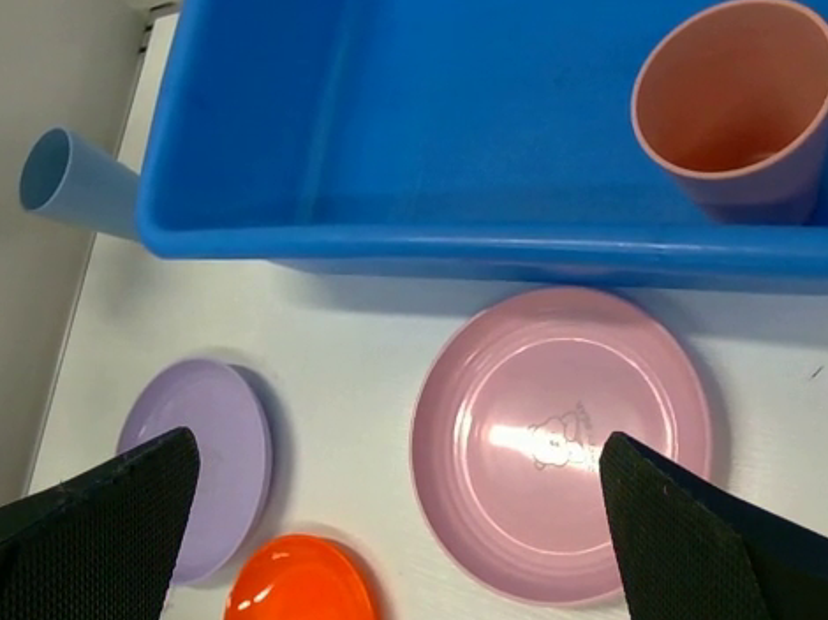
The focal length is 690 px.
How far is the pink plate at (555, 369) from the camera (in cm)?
44.3
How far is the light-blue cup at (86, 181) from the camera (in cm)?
65.5
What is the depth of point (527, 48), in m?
0.531
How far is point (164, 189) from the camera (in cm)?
51.2
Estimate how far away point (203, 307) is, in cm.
67.1
